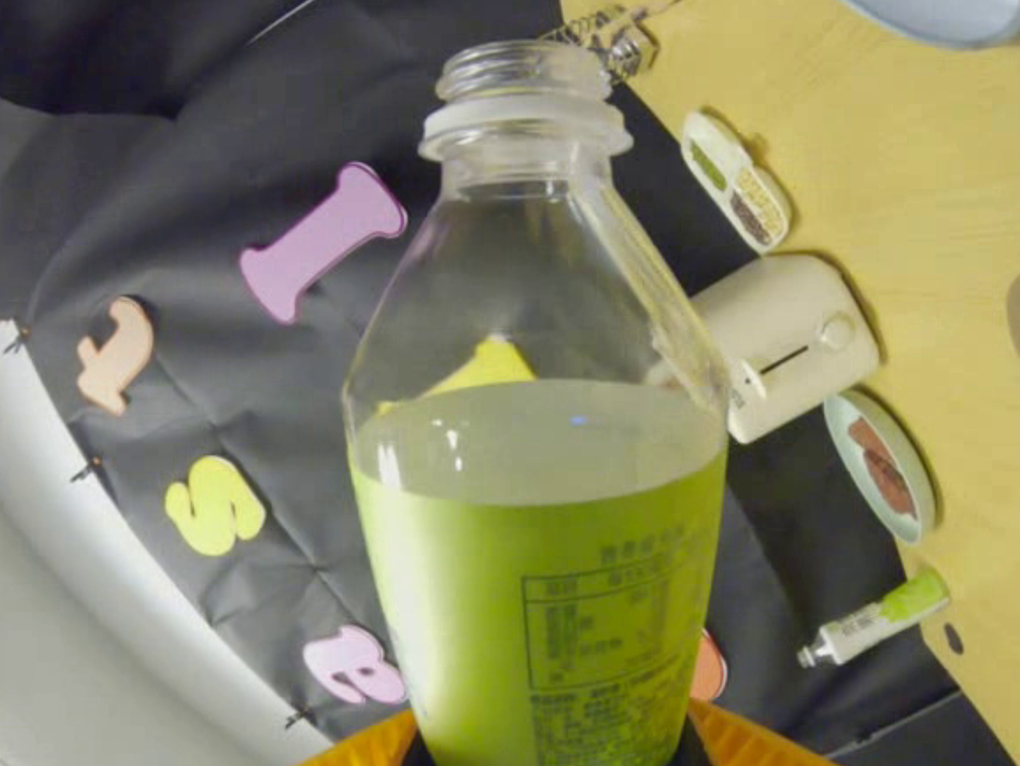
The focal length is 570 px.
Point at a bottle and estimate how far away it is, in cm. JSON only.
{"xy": [535, 389], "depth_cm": 7.6}
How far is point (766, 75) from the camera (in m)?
0.332
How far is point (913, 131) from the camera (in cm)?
23.1
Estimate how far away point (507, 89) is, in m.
0.073
